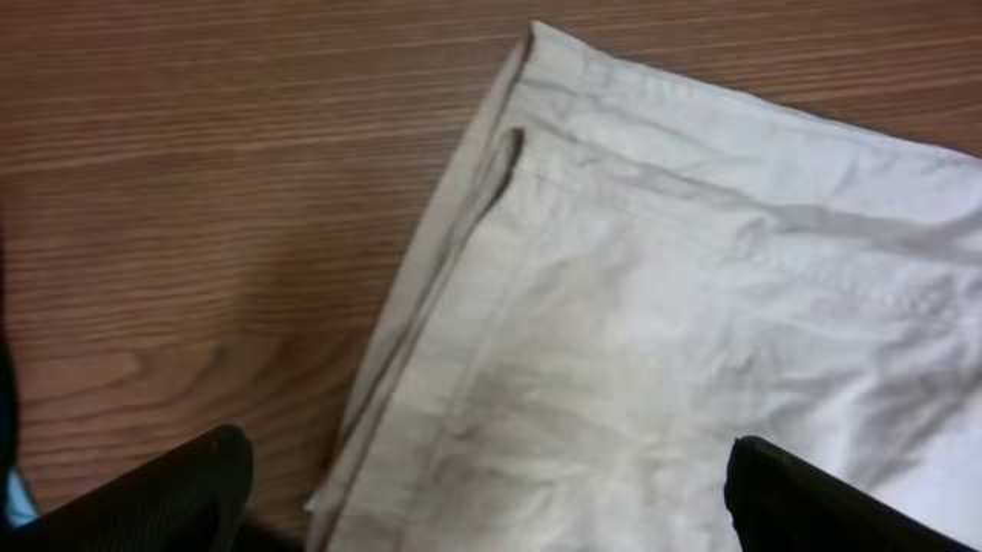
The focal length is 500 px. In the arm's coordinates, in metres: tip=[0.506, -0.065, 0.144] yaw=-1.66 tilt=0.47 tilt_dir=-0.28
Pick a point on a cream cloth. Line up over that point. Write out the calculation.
Cream cloth: pixel (691, 281)
Going straight down, the gripper lands at: (460, 348)
Gap right in the image ≈ 0.116 m
Gap up in the image ≈ 0.034 m
Image right, in the arm's axes = (cos(yaw), sin(yaw)) = (cos(-1.66), sin(-1.66)) = (-0.089, -0.996)
Image up, in the arm's axes = (-sin(yaw), cos(yaw)) = (0.996, -0.089)
Move = gap right × image right + gap up × image up = 0.116 × (-0.089, -0.996) + 0.034 × (0.996, -0.089) = (0.024, -0.119) m
New position = tip + move = (0.506, -0.065) + (0.024, -0.119) = (0.530, -0.184) m
Distance to move = √(0.024² + (-0.119)²) = 0.121 m
Lined up already (within 0.02 m)? 0.121 ≥ 0.02, so no
